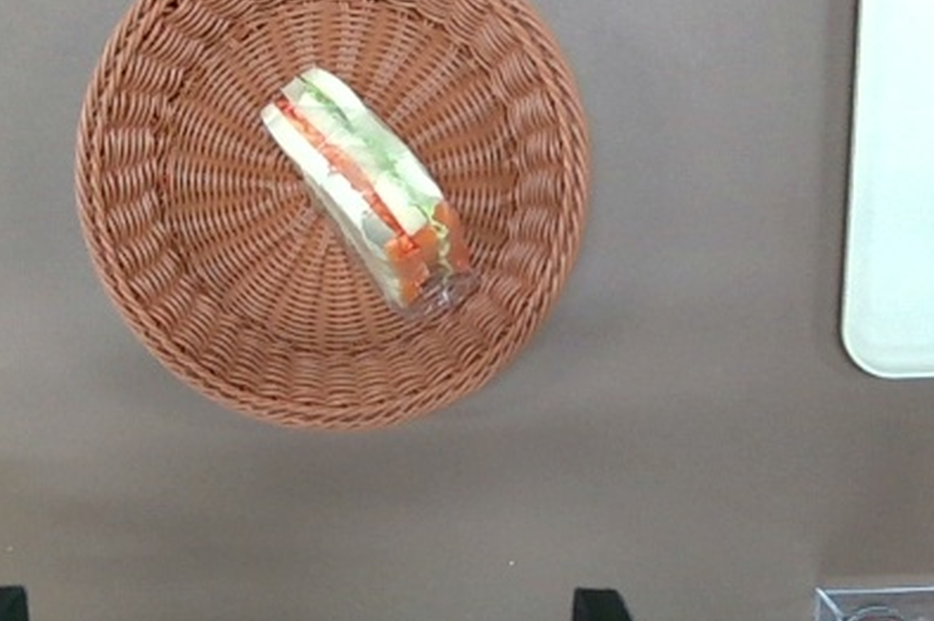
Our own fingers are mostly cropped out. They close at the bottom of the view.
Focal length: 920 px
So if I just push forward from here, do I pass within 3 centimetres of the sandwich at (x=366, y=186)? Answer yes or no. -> no
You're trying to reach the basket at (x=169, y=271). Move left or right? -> left
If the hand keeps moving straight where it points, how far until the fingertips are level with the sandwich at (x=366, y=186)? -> 32.1 centimetres
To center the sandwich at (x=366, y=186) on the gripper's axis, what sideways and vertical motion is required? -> right by 0.9 centimetres, up by 6.3 centimetres
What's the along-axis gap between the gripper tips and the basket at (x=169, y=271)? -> 41.9 centimetres
